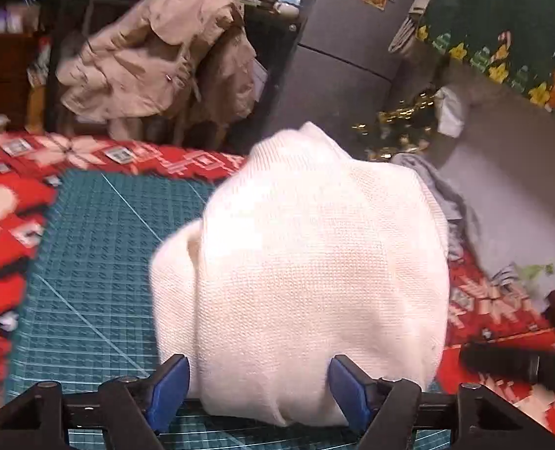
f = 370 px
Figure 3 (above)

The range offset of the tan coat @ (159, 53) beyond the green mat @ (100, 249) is 0.610m.
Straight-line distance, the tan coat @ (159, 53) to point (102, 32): 0.279m.
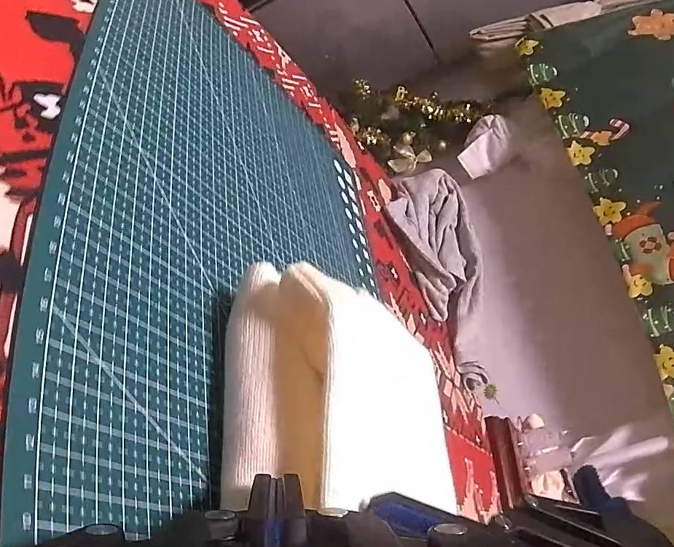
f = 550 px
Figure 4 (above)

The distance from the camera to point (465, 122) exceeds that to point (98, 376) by 1.398m.
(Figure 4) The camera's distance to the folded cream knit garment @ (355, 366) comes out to 0.190m.
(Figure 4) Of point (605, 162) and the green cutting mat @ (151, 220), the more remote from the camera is point (605, 162).
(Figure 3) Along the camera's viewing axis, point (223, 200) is 0.164m out.
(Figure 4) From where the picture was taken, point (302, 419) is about 0.175m away.
